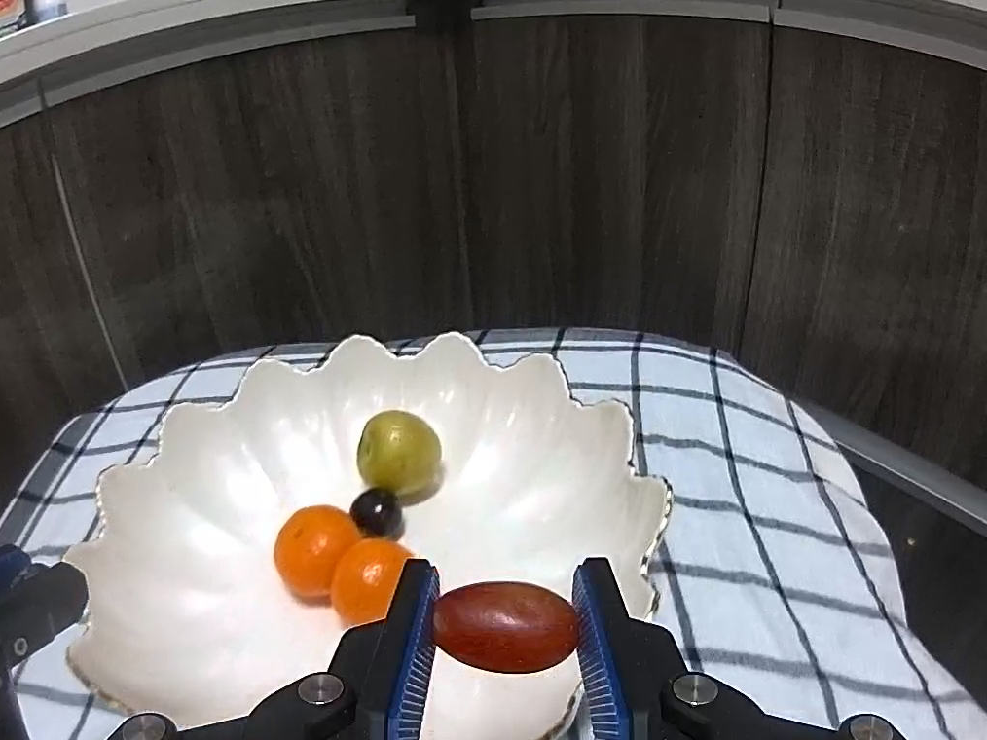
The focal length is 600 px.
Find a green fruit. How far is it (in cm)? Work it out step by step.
Position in the image: (396, 457)
Endpoints: (359, 440), (440, 465)
Span in pixels = sqrt((440 - 359)^2 + (465 - 440)^2) = 85 px
Real span: about 4.7 cm
Depth = focal length * real span / span in pixels = 600 * 4.7 / 85 = 33.2 cm
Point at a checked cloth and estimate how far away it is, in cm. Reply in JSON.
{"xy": [775, 571], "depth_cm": 28.2}
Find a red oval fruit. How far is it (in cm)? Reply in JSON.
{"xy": [509, 628], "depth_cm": 10.4}
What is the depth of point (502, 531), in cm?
31.9
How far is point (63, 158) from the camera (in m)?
0.38
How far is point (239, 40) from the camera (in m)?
0.44
